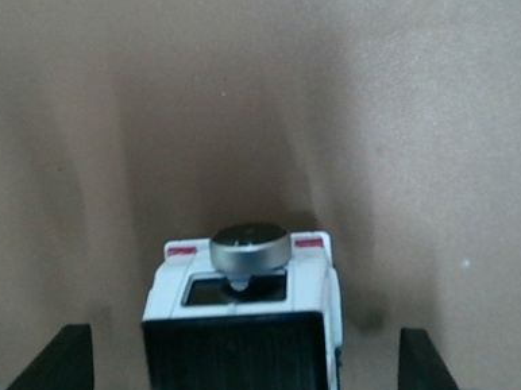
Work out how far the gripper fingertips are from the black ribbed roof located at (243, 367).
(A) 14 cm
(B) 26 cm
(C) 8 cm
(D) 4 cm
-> D
